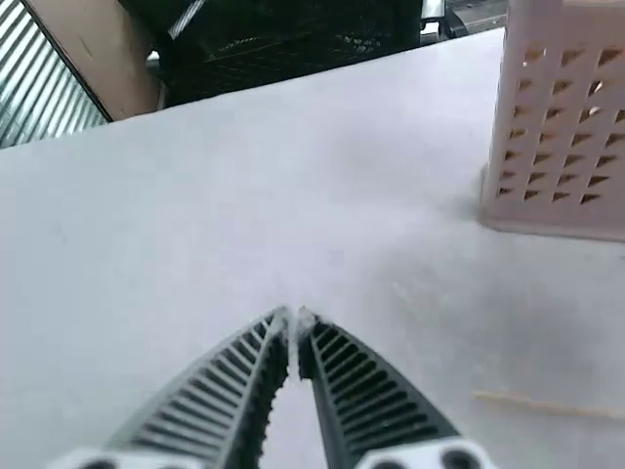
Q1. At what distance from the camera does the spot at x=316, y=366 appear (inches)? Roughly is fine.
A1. 4 in

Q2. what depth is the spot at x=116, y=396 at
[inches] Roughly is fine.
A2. 10 in

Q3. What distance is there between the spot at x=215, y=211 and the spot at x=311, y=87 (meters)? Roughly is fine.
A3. 0.15 m

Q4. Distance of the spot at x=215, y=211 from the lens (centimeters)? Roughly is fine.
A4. 32 cm

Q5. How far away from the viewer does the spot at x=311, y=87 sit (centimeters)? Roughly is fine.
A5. 39 cm

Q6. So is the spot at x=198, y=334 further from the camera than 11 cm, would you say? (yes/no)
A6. yes

